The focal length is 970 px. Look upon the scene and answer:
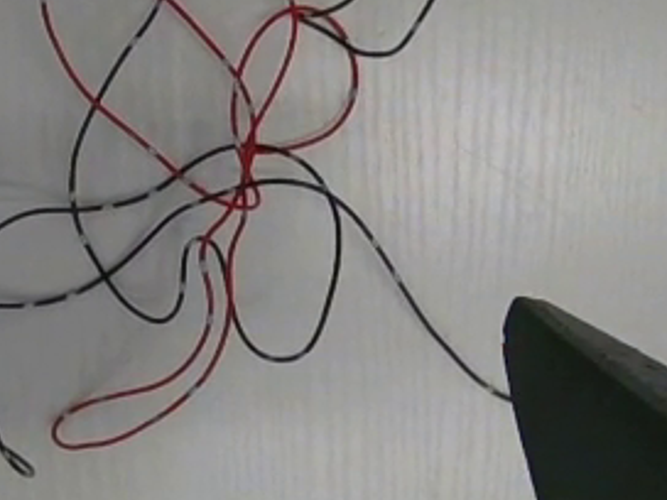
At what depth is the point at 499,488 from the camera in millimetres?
296

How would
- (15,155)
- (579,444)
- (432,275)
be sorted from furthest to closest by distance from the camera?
(432,275), (15,155), (579,444)

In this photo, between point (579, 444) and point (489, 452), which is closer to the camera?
point (579, 444)

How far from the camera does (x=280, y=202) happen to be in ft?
0.90

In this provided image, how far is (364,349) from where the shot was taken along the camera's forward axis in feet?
0.93

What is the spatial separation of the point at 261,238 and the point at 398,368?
56mm

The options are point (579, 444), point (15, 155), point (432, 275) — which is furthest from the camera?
point (432, 275)

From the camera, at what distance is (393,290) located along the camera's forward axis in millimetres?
281

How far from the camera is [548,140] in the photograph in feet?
0.92

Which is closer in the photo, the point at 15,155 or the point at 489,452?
the point at 15,155

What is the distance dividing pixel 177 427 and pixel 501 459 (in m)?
0.10

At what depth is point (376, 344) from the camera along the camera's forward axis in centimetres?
28.3

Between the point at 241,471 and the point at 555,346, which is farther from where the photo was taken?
the point at 241,471

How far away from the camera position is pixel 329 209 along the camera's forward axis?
0.28m

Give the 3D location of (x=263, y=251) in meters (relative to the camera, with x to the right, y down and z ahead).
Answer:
(-0.022, 0.001, 0.275)

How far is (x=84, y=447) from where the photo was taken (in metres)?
0.28

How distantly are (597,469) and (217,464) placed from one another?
183 millimetres

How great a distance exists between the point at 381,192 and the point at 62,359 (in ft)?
0.34

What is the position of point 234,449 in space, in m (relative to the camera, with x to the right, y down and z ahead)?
(-0.031, 0.060, 0.284)

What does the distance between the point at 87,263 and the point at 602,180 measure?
0.15m

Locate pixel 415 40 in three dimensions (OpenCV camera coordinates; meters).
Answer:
(0.022, -0.059, 0.270)

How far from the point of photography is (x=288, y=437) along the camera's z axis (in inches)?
11.23
